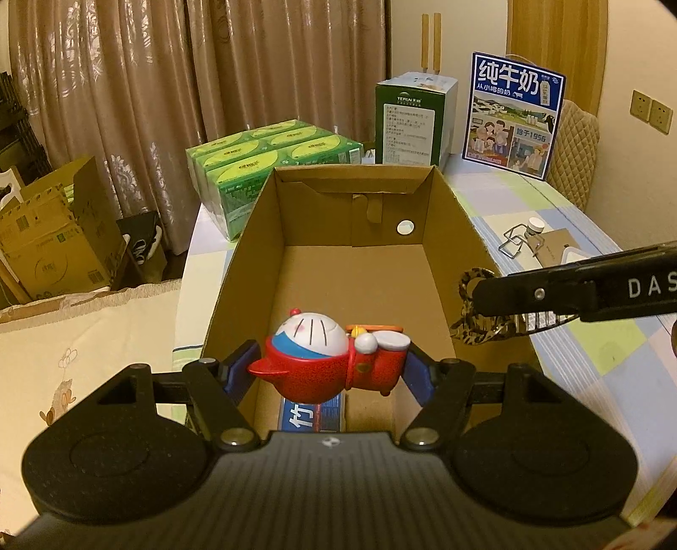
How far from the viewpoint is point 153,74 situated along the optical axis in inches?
40.88

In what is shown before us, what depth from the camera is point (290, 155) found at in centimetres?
49.3

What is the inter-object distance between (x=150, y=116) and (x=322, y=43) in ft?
2.77

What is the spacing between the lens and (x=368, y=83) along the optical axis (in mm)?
1331

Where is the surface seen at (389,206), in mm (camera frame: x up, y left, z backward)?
(84, -78, -416)

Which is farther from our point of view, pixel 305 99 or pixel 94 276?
pixel 305 99

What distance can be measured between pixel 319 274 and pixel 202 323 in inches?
6.50

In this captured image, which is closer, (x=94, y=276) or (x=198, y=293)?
(x=198, y=293)

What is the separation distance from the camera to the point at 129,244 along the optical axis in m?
1.18

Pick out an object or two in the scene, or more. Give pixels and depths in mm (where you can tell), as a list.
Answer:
- blue packet (313, 416): 242 mm
- box (460, 224): 302 mm
- green carton (410, 123): 506 mm
- toy (330, 360): 127 mm
- table (593, 346): 298 mm
- bent wire clip (516, 243)

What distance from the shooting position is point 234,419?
0.07 meters

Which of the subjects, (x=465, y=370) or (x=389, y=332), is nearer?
(x=465, y=370)

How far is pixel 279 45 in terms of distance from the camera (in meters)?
1.12

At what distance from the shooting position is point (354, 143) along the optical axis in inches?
20.86

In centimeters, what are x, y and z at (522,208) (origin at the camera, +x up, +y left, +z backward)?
(12.2, -38.4, -54.4)

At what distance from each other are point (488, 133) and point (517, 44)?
28.6 cm

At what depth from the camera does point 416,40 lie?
94.6 centimetres

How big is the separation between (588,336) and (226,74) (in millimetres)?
1488
